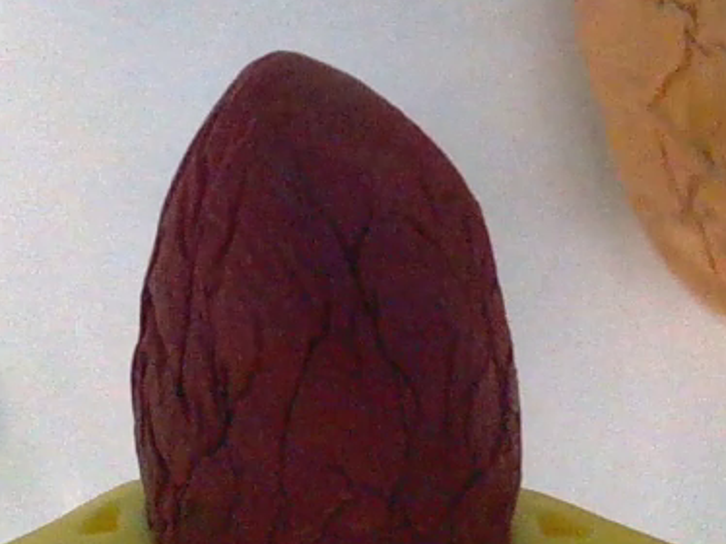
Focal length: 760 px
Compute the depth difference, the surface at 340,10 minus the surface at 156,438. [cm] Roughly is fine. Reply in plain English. The surface at 340,10 is 7 cm farther back.
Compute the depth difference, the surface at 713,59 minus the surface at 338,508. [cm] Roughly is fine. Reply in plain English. The surface at 713,59 is 5 cm farther back.
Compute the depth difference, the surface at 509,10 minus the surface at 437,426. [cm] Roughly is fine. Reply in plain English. The surface at 509,10 is 8 cm farther back.
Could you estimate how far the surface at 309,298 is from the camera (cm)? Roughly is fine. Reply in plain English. It's roughly 7 cm from the lens.
